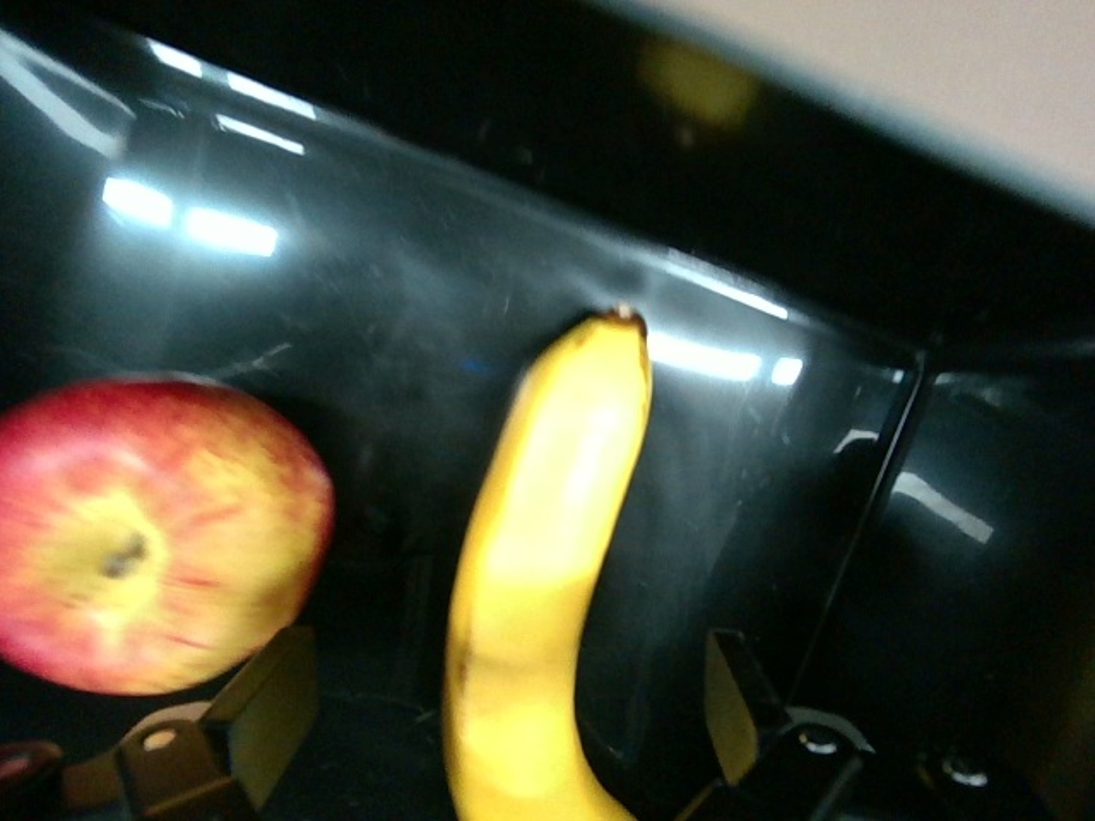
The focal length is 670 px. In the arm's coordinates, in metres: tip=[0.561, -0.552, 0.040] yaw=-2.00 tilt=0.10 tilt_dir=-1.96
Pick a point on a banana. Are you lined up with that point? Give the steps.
Banana: at (548, 565)
Going straight down, the gripper lands at: (511, 668)
Gap right in the image ~ 0.009 m
Gap up in the image ~ 0.026 m
Image right, in the arm's axes = (cos(yaw), sin(yaw)) = (cos(-2.00), sin(-2.00)) = (-0.416, -0.909)
Image up, in the arm's axes = (-sin(yaw), cos(yaw)) = (0.909, -0.416)
Move = gap right * image right + gap up * image up = 0.009 * (-0.416, -0.909) + 0.026 * (0.909, -0.416) = (0.020, -0.019) m
New position = tip + move = (0.561, -0.552) + (0.020, -0.019) = (0.581, -0.571) m
Length of the move = sqrt(0.020**2 + (-0.019)**2) = 0.028 m
Lined up (within 0.02 m)? 0.028 >= 0.02, so no
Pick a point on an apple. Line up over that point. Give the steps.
Apple: at (146, 534)
Going straight down, the gripper lands at: (511, 668)
Gap right in the image ~ -0.075 m
Gap up in the image ~ 0.042 m
Image right, in the arm's axes = (cos(yaw), sin(yaw)) = (cos(-2.00), sin(-2.00)) = (-0.416, -0.909)
Image up, in the arm's axes = (-sin(yaw), cos(yaw)) = (0.909, -0.416)
Move = gap right * image right + gap up * image up = -0.075 * (-0.416, -0.909) + 0.042 * (0.909, -0.416) = (0.069, 0.051) m
New position = tip + move = (0.561, -0.552) + (0.069, 0.051) = (0.630, -0.501) m
Length of the move = sqrt(0.069**2 + 0.051**2) = 0.086 m
Lined up already (within 0.02 m)? 0.086 >= 0.02, so no
